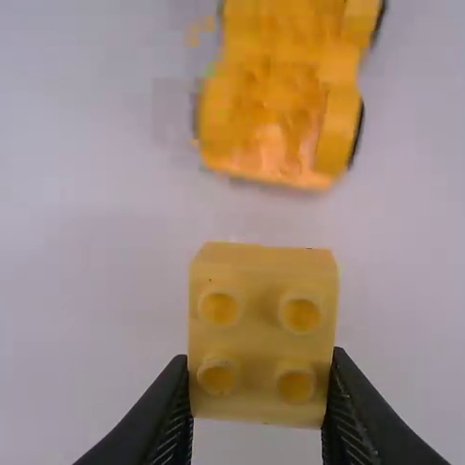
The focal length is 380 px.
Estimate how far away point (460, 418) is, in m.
0.159
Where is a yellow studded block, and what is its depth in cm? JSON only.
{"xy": [263, 302], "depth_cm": 8.1}
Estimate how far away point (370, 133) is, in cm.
15.9
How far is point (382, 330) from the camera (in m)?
0.160
